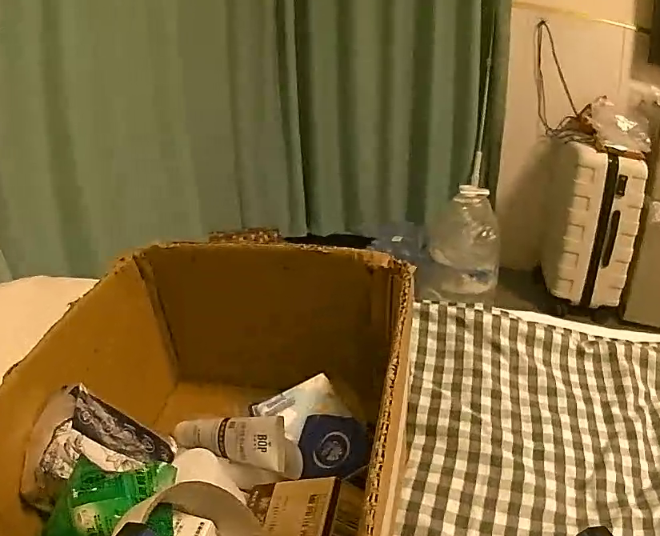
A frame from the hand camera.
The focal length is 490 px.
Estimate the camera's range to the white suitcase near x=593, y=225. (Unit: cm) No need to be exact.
152
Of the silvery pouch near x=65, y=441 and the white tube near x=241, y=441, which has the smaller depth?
silvery pouch
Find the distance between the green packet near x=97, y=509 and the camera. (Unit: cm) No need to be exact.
22
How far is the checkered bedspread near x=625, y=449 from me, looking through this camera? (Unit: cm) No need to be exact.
36
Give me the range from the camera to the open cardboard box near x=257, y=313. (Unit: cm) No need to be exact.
40
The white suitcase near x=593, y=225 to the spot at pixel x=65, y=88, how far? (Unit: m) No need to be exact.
1.60
